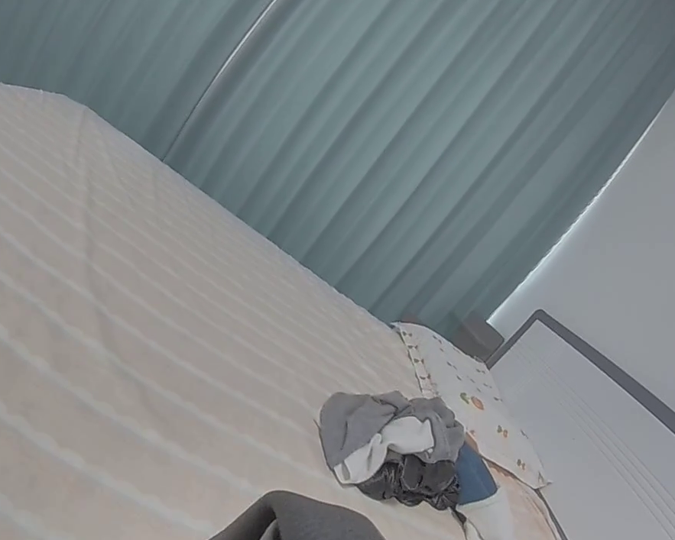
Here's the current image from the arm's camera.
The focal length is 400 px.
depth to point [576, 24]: 1.59 metres
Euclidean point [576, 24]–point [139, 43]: 2.02 metres
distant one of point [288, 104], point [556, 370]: point [288, 104]
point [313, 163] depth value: 1.75 metres
